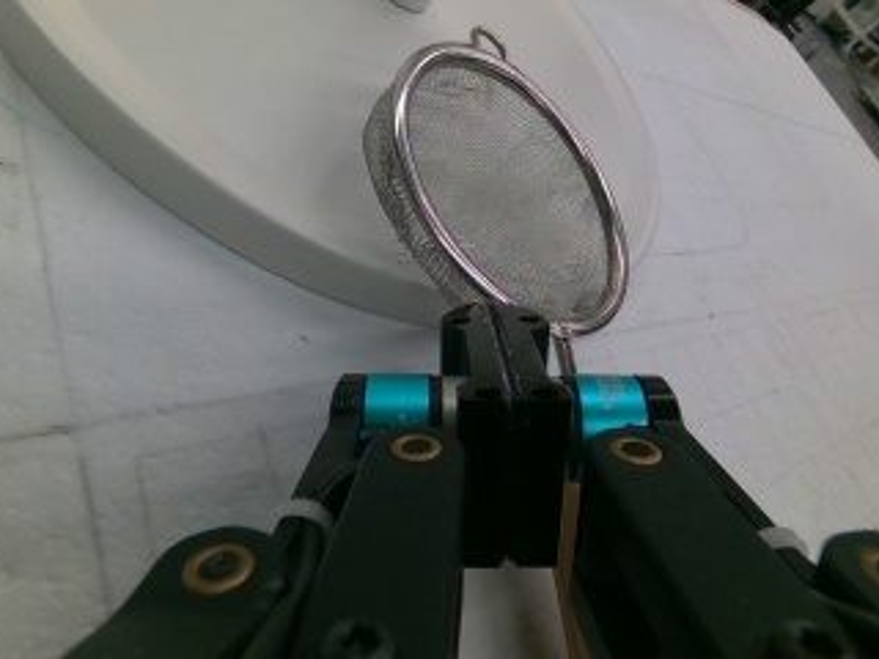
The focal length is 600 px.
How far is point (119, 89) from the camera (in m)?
0.105
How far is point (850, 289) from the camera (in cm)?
29.6
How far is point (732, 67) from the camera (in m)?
0.374
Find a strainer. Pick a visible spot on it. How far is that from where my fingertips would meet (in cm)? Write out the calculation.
Where the fingertips would meet: at (482, 369), depth ~ 11.4 cm
Strainer: at (484, 174), depth ~ 12.9 cm
Forward = object depth - fingertip depth = 12.9 - 11.4 = 1.5 cm
Right of the fingertips ~ 0.2 cm
Down from the fingertips ~ -4.1 cm
Total distance = sqrt(forward**2 + right**2 + down**2) = sqrt(1.5**2 + 0.2**2 + (-4.1)**2) = 4.4 cm
